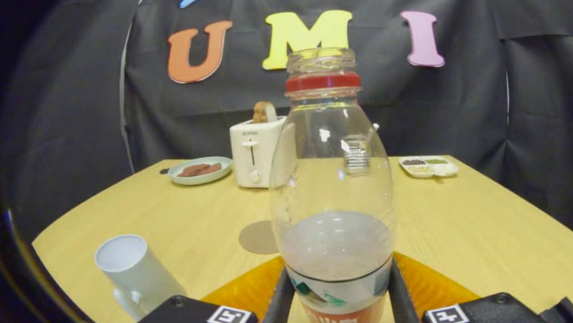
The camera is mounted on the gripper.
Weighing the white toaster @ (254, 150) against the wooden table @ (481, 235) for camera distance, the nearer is the wooden table.
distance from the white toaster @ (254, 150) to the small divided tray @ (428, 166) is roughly 430 mm
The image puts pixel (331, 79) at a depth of 89 mm.
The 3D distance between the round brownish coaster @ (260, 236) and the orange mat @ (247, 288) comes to 232 mm.
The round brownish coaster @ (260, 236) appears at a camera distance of 329 mm.
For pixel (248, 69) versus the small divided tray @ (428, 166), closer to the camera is the small divided tray @ (428, 166).
